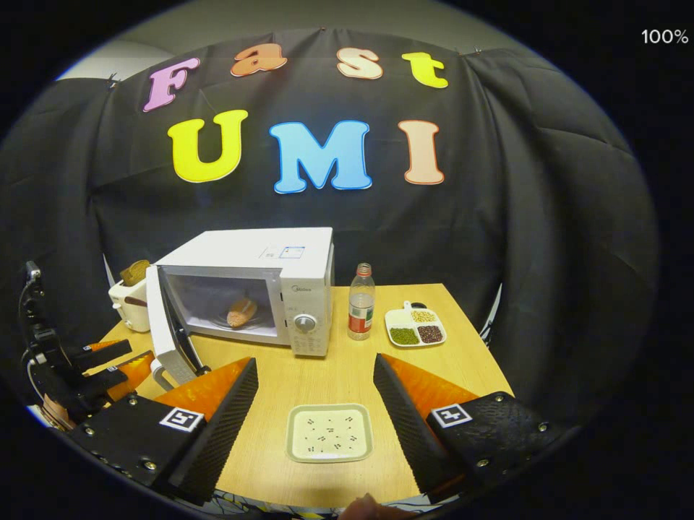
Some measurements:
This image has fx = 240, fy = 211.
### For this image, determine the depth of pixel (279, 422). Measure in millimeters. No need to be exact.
302 mm

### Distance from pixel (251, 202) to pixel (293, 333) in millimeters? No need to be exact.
518 mm

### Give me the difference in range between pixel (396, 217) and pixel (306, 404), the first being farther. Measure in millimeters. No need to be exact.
428 mm

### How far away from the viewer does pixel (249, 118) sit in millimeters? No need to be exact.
592 mm

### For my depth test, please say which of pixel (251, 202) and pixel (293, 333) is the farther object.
pixel (251, 202)

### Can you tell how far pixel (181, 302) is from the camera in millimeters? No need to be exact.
468 mm

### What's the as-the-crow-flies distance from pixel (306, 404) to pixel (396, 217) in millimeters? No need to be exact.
672 mm

